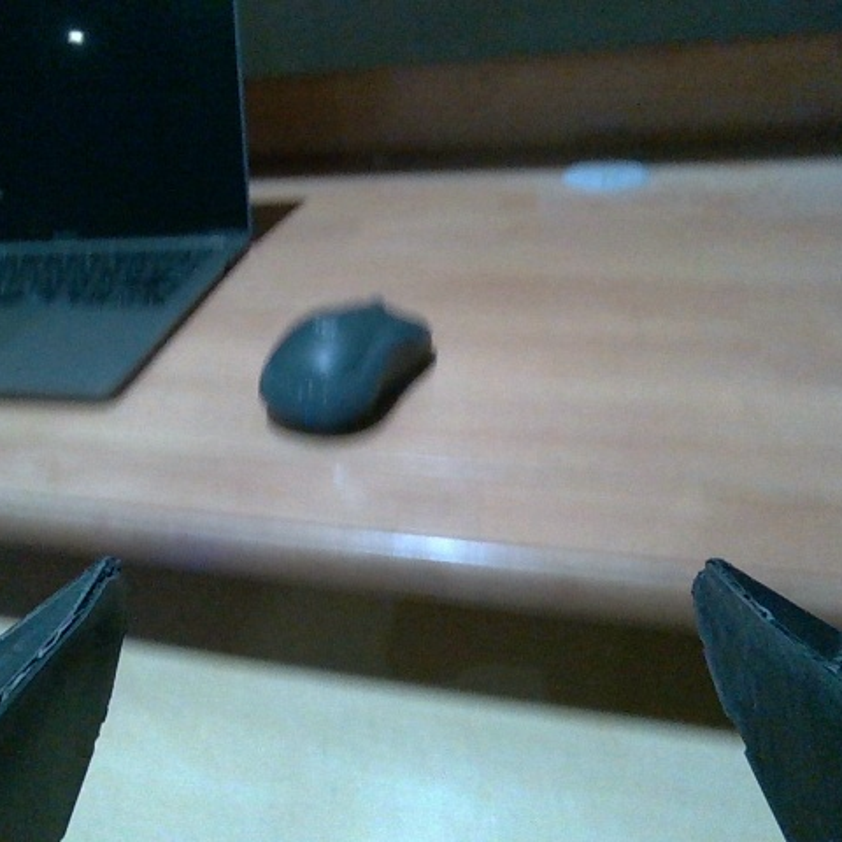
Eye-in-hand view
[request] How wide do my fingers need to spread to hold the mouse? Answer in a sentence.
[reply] Edge to edge, the mouse spans 7.5 cm.
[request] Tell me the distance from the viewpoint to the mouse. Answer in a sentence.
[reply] From where the picture was taken, the mouse is about 29.3 cm away.
